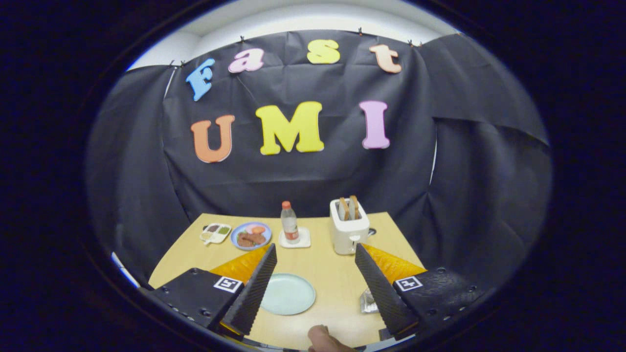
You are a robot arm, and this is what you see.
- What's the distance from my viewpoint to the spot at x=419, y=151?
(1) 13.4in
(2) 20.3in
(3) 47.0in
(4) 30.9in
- 4
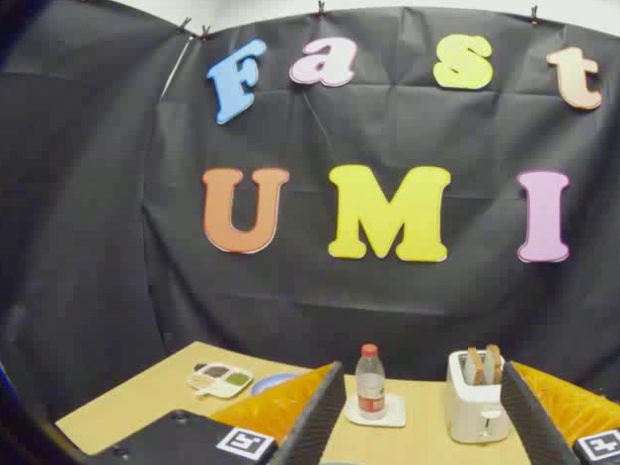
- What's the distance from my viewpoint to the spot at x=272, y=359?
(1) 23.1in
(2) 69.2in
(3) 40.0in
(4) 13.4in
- 3
